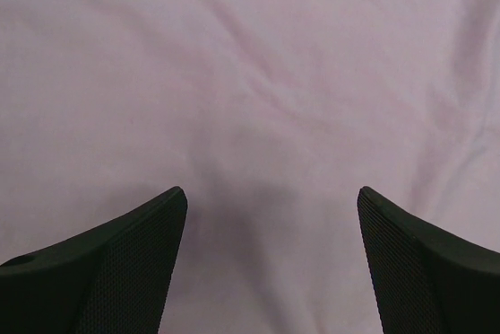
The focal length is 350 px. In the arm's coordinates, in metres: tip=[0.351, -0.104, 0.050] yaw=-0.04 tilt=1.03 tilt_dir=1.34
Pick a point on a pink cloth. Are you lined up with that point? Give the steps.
Pink cloth: at (271, 73)
Spot straight below the gripper: (251, 195)
Gap right in the picture ≈ 0.009 m
Gap up in the picture ≈ 0.065 m
Picture right, in the arm's axes = (cos(yaw), sin(yaw)) = (cos(-0.04), sin(-0.04)) = (0.999, -0.040)
Picture up, in the arm's axes = (-sin(yaw), cos(yaw)) = (0.040, 0.999)
Move = gap right × picture right + gap up × picture up = 0.009 × (0.999, -0.040) + 0.065 × (0.040, 0.999) = (0.012, 0.065) m
New position = tip + move = (0.351, -0.104) + (0.012, 0.065) = (0.363, -0.039) m
Distance to move = √(0.012² + 0.065²) = 0.066 m
Lined up (within 0.02 m)? 0.066 ≥ 0.02, so no
